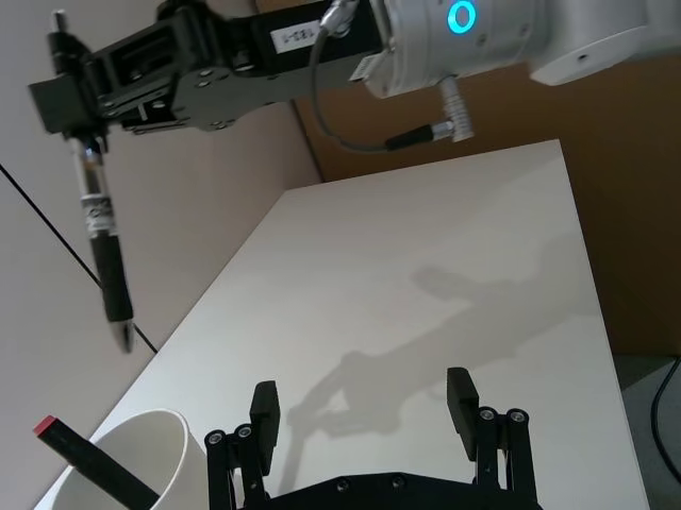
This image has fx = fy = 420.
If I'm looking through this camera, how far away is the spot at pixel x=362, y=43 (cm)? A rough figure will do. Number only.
19
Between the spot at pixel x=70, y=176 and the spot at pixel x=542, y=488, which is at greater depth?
spot at pixel x=70, y=176
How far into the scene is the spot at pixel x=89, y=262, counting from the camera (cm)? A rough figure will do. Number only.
46
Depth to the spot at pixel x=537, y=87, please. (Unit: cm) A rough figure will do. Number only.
70
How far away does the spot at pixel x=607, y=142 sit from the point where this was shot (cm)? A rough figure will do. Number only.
72
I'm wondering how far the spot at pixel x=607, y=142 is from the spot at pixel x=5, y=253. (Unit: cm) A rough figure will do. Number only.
86
